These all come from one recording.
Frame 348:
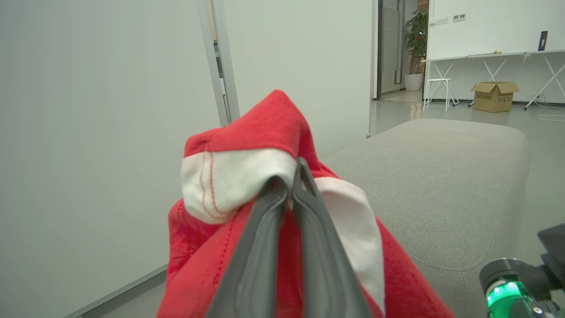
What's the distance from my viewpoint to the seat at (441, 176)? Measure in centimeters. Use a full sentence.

The distance from the camera to the seat at (441, 176) is 56.1 cm.

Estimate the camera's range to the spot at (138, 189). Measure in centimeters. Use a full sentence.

The spot at (138, 189) appears at a camera distance of 64.9 cm.

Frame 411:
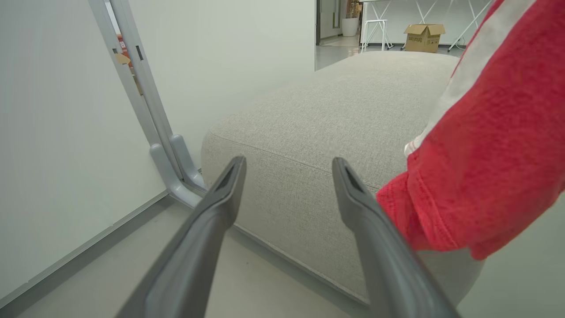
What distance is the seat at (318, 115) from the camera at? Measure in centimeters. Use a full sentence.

From where the picture was taken, the seat at (318, 115) is about 42.4 cm away.

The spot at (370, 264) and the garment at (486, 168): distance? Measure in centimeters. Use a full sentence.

From the spot at (370, 264) to the garment at (486, 168) it is 12.9 cm.

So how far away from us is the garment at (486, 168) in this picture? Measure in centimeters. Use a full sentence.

The distance between the lens and the garment at (486, 168) is 13.6 cm.

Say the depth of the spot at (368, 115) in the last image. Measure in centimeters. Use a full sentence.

From where the picture was taken, the spot at (368, 115) in the last image is about 40.3 cm away.

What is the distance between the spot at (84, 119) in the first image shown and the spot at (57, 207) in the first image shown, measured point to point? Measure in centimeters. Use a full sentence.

The spot at (57, 207) in the first image shown lies at a distance from the spot at (84, 119) in the first image shown of about 24.0 cm.

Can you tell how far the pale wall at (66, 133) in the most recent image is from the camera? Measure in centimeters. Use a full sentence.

In camera coordinates, the pale wall at (66, 133) in the most recent image has a depth of 46.0 cm.

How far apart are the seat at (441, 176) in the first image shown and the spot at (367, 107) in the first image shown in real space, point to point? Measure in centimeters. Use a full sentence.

The actual distance between the seat at (441, 176) in the first image shown and the spot at (367, 107) in the first image shown is close to 87.6 cm.

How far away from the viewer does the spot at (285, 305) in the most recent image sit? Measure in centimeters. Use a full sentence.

The spot at (285, 305) in the most recent image has a depth from the camera of 45.9 cm.

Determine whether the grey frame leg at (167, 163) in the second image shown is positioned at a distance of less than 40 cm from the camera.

no

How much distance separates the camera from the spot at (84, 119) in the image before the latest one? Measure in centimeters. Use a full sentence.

The spot at (84, 119) in the image before the latest one appears at a camera distance of 53.5 cm.

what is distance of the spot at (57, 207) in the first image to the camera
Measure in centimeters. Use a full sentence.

The picture puts the spot at (57, 207) in the first image at a depth of 52.9 cm.

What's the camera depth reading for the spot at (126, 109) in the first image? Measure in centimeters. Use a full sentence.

The depth of the spot at (126, 109) in the first image is 59.2 cm.

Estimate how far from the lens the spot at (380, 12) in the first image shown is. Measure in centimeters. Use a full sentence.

The distance between the camera and the spot at (380, 12) in the first image shown comes out to 345.3 cm.

